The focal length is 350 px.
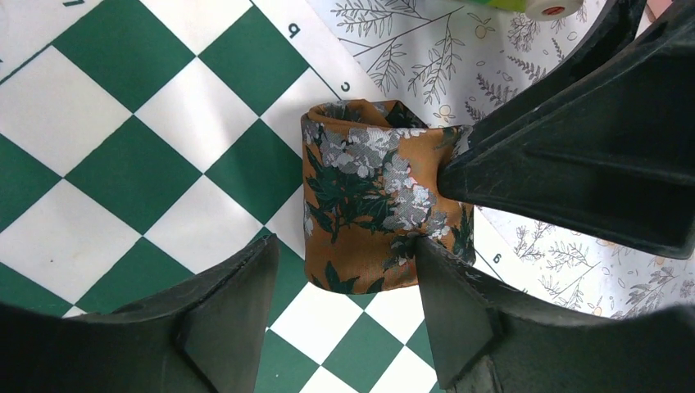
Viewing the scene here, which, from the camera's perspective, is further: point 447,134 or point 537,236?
point 537,236

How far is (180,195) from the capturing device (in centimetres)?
15.8

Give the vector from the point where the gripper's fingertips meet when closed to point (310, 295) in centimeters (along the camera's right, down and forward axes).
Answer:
(-1.8, 3.1, 3.6)

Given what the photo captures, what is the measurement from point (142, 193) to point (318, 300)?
3.89 inches

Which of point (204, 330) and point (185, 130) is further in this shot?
point (185, 130)

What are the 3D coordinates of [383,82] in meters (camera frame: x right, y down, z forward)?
(0.019, -0.065, 0.193)

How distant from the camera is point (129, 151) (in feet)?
0.488

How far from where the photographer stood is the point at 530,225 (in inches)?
9.61

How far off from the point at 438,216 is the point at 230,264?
3.24 inches

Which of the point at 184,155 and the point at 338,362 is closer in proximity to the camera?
the point at 184,155

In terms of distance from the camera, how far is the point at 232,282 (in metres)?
0.094

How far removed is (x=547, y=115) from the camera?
0.396ft

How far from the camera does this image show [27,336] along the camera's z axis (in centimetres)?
3.9

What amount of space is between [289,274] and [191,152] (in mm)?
75

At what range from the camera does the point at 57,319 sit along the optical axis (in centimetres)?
4.2

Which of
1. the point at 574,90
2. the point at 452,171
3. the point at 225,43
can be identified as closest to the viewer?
the point at 574,90

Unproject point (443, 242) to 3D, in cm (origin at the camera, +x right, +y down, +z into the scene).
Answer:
(4.0, 1.8, 14.9)

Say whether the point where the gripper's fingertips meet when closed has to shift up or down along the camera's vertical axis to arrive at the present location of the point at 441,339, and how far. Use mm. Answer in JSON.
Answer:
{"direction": "down", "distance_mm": 24}

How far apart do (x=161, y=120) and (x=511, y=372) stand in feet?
0.515

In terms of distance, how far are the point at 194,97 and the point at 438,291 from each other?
131mm

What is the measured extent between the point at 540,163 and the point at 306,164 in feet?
0.287

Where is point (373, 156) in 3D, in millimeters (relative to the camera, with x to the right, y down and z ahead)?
(9, -16, 128)

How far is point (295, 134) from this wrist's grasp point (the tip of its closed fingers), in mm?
63

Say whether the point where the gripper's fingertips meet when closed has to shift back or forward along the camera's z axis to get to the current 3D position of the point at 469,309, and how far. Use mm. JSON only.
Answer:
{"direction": "back", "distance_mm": 67}

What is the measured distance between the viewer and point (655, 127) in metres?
0.110

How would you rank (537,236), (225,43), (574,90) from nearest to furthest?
1. (574,90)
2. (225,43)
3. (537,236)

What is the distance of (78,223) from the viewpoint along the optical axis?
0.144 m
